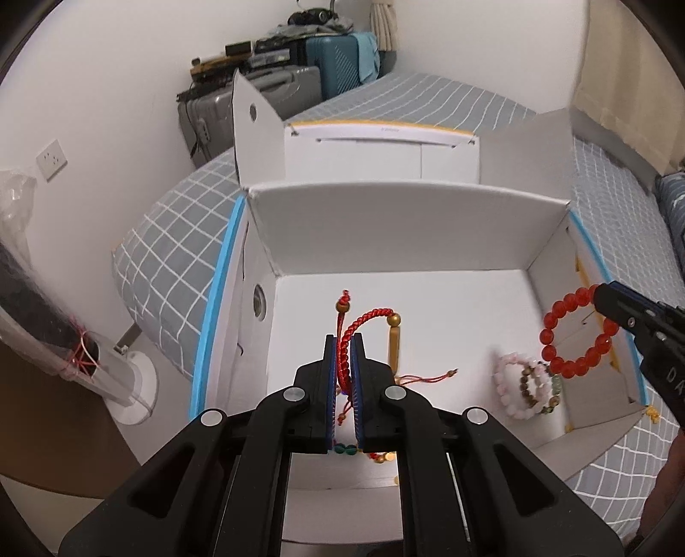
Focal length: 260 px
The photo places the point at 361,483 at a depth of eighteen centimetres.
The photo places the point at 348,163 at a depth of forty centimetres.
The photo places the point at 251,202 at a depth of twenty centimetres.
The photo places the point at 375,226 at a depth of twenty-four centimetres.
